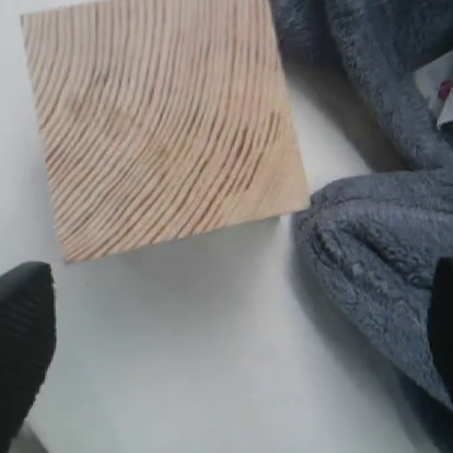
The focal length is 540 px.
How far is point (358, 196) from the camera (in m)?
0.218
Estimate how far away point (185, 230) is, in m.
0.166
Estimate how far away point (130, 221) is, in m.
0.166
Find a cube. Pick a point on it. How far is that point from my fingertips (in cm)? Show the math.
Where the fingertips would meet: pixel (246, 320), depth ≈ 12.0 cm
Cube: pixel (163, 114), depth ≈ 17.0 cm
Ahead = object depth − fingertip depth = 17.0 − 12.0 = 5.0 cm
Right of the fingertips ≈ -2.5 cm
Down from the fingertips ≈ -5.2 cm
Distance = √(ahead² + right² + down²) = √(5.0² + (-2.5)² + (-5.2)²) = 7.6 cm
